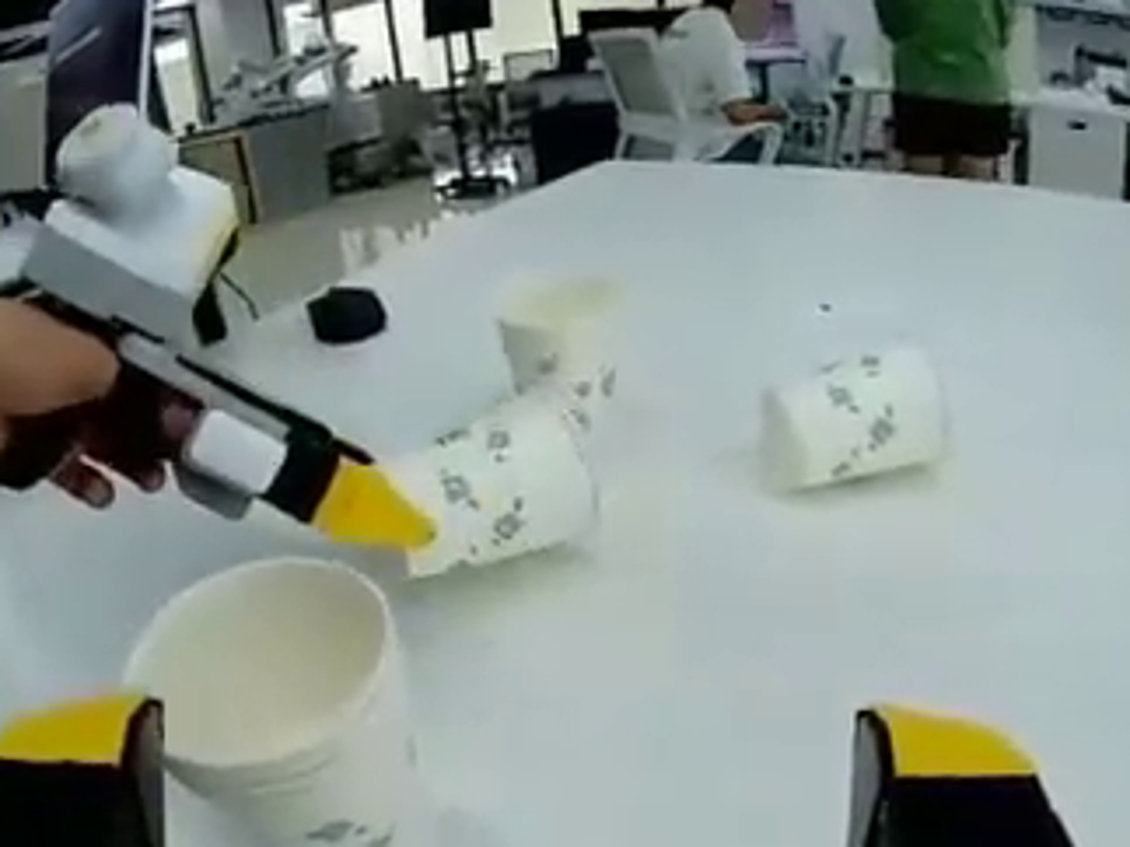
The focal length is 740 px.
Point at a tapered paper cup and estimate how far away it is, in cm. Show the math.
Pixel: (505, 488)
Endpoints: (474, 424), (510, 559)
Apparent span = √((510 - 474)² + (559 - 424)²) = 140 px
Real span ≈ 6.0 cm
Depth = focal length × real span / apparent span = 740 × 6.0 / 140 = 31.7 cm
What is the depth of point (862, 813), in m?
0.084
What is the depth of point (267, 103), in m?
5.047
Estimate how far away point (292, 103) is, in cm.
508.2
